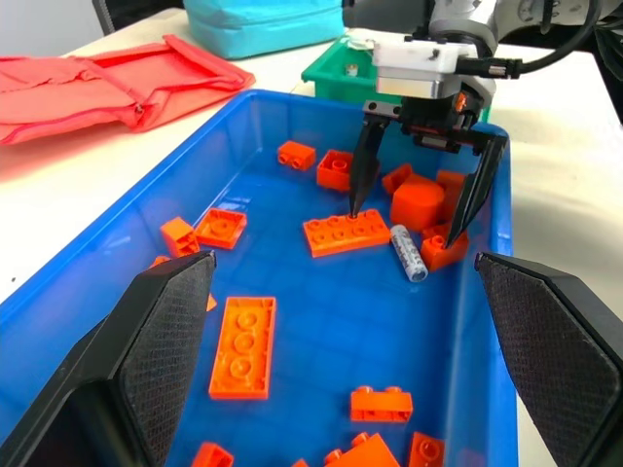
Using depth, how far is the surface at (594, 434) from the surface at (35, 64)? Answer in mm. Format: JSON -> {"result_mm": 592}
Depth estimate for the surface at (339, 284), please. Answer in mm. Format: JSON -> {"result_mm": 259}
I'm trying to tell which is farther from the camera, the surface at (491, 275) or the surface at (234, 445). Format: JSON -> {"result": "surface at (234, 445)"}
